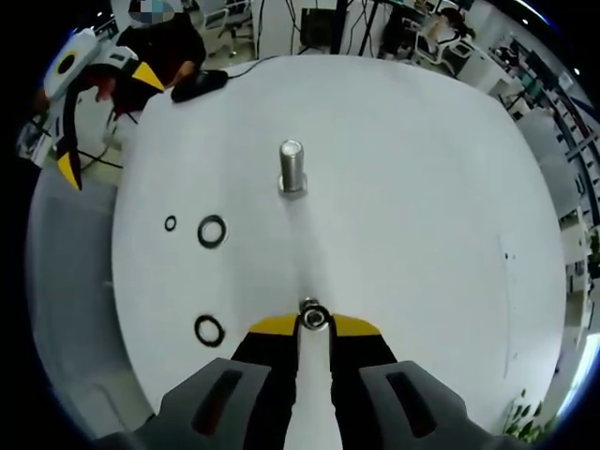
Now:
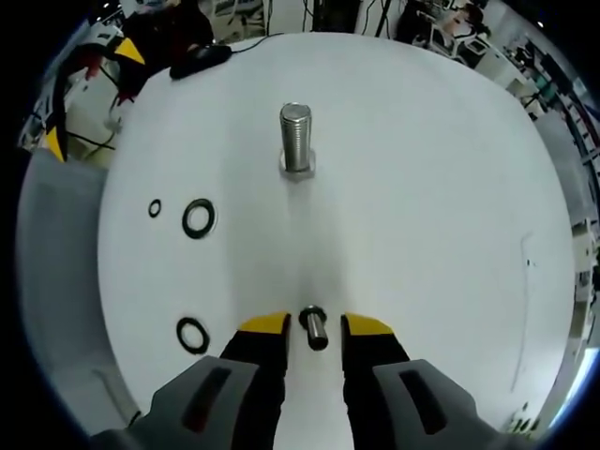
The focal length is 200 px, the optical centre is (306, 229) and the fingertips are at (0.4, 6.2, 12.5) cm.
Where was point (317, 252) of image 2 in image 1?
[311, 260]
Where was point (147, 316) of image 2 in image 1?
[165, 317]
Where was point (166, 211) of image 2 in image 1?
[181, 225]
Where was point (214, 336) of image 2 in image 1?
[229, 329]
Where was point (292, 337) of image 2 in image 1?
[302, 337]
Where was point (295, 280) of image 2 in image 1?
[294, 285]
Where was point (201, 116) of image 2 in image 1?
[205, 141]
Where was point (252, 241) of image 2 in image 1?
[257, 250]
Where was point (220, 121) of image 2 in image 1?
[223, 145]
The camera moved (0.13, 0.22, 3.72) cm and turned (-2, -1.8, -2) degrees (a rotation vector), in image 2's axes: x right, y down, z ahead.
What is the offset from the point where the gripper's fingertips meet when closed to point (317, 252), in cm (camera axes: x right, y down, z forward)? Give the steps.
Same point in image 1: (311, 260)
Lens distortion: small
Without the rotation = (311, 260) rotated by (2, 1.8, 2) degrees = (316, 253)
Parallax in x = 316 - 317 = -1 px, too small to triangulate
Depth: about 15.0 cm
Right of the camera = (x - centre x) * depth / focal length = (317 - 306) * 15.0 / 200 = 0.8 cm
Down from the camera = (y - centre y) * depth / focal length = (252 - 229) * 15.0 / 200 = 1.7 cm
From the fingertips = (right, down, depth) - fingertips = (0.8, 1.7, 15.0) - (0.4, 6.2, 12.5) = (0.4, -4.5, 2.5) cm
Between the fingers? no
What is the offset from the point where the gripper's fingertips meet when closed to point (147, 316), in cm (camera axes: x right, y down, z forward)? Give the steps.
Same point in image 1: (165, 317)
Lens distortion: too large to triangulate
Depth: about 13.2 cm
Right of the camera: about -15.3 cm
Down from the camera: about 8.4 cm
From the fingertips = (right, down, depth) - fingertips = (-15.3, 8.4, 13.2) - (0.4, 6.2, 12.5) = (-15.7, 2.2, 0.7) cm
Between the fingers? no
